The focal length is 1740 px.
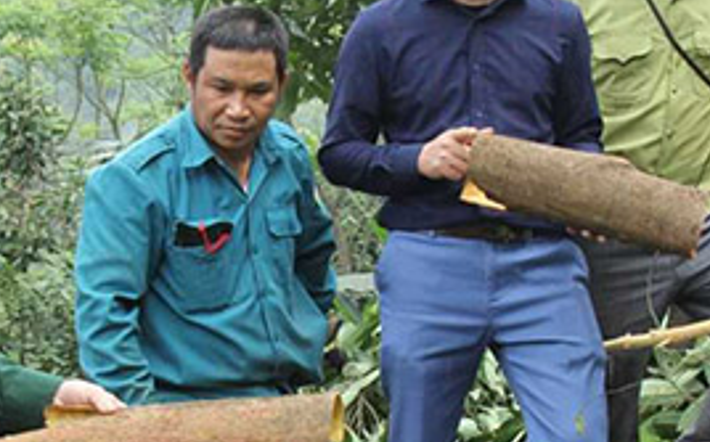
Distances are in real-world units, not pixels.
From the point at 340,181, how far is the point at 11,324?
8918 millimetres

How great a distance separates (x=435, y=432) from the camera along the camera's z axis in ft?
15.3

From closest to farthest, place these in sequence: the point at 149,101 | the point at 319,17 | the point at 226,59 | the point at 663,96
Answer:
the point at 226,59
the point at 663,96
the point at 319,17
the point at 149,101

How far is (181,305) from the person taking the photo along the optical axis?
14.0 ft

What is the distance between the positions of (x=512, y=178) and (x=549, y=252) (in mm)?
339

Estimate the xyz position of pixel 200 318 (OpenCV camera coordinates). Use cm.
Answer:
(-38, 24, 427)

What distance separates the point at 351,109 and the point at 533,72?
49 cm

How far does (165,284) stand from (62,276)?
9.57 m

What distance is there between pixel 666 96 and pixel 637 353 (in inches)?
29.1

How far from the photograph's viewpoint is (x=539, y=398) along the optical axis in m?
4.51

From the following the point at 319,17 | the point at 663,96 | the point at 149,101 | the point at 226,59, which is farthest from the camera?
the point at 149,101

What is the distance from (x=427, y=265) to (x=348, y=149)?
0.37 meters

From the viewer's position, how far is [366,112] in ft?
15.4

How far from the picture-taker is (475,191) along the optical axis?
14.5 ft

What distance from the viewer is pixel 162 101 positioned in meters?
33.8

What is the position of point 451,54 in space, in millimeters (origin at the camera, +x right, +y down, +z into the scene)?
(256, -443, 4651)

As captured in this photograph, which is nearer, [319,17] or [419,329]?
[419,329]

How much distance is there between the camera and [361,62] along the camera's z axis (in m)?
4.67

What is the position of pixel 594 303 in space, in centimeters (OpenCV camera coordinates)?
(69, 24, 509)

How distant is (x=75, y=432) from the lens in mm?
3203

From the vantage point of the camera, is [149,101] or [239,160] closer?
[239,160]

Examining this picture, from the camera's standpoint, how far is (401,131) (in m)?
4.73
